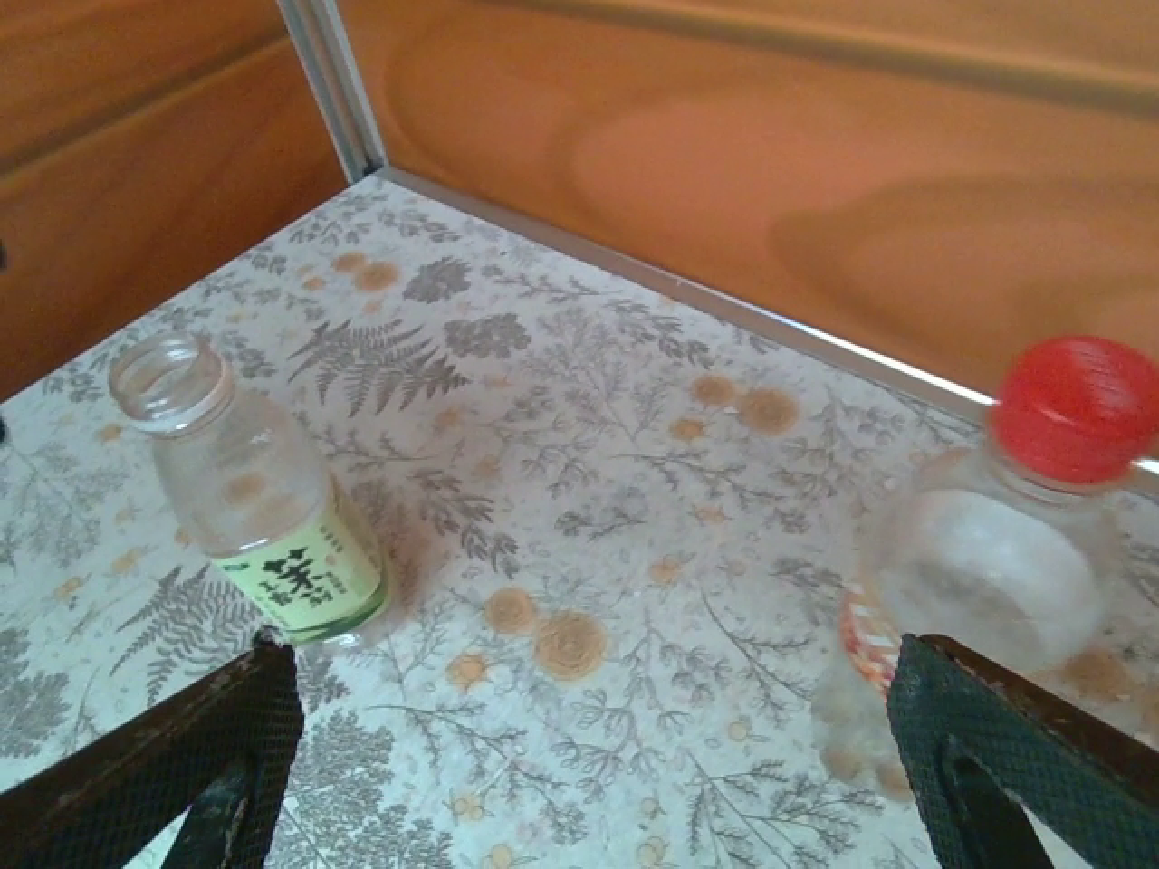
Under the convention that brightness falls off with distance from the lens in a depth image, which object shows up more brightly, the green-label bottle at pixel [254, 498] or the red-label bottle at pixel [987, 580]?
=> The red-label bottle.
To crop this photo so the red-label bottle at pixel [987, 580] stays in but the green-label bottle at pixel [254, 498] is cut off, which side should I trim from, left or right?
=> Left.
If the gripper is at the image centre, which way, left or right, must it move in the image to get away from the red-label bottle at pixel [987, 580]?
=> Left.
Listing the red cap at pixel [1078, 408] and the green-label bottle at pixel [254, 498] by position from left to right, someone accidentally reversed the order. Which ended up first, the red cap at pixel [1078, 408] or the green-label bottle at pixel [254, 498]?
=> The red cap.
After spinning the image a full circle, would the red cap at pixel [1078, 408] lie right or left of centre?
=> Right.
